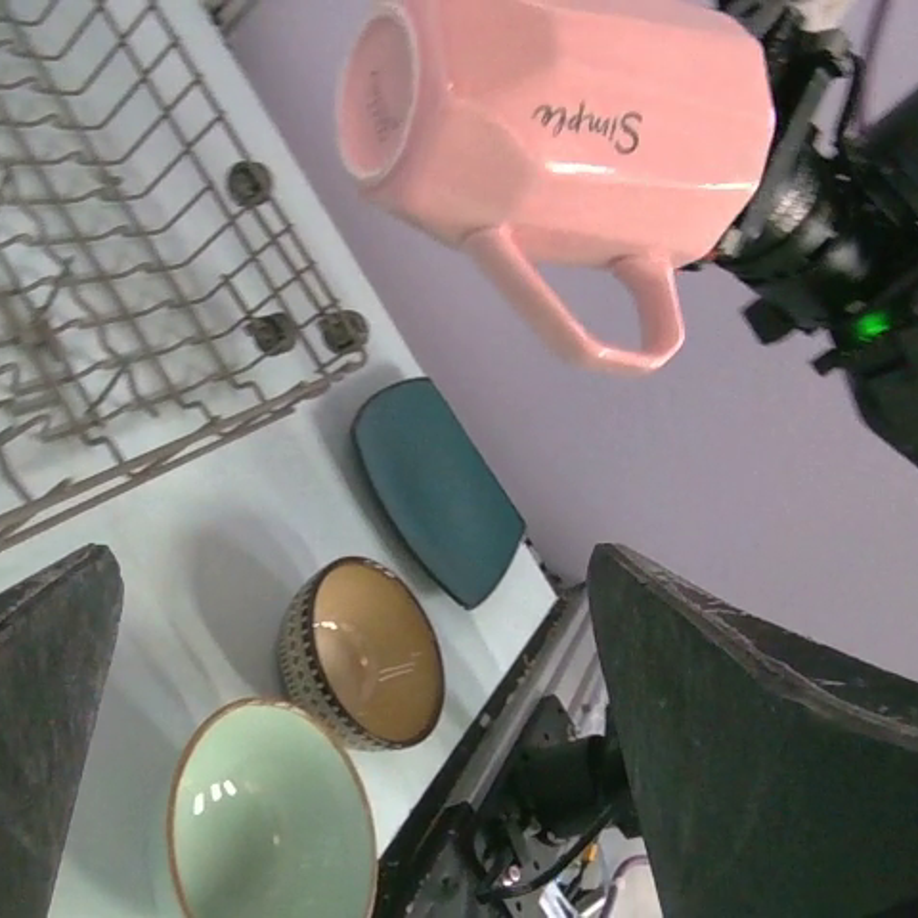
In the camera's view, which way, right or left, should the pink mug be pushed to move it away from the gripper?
right

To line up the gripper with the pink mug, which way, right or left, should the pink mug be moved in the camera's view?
left

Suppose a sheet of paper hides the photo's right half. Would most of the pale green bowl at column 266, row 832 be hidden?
no

